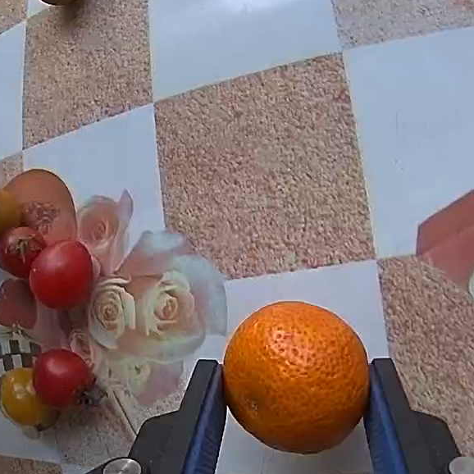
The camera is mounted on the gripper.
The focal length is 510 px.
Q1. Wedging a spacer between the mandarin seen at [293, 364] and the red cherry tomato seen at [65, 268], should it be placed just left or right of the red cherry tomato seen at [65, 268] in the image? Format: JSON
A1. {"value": "right"}

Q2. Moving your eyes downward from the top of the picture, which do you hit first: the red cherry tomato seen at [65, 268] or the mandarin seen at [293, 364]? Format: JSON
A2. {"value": "the red cherry tomato"}

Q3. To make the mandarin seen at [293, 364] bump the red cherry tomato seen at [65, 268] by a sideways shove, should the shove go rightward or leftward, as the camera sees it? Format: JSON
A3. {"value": "leftward"}

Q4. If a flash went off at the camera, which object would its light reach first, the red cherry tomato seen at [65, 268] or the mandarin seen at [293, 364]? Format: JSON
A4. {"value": "the mandarin"}

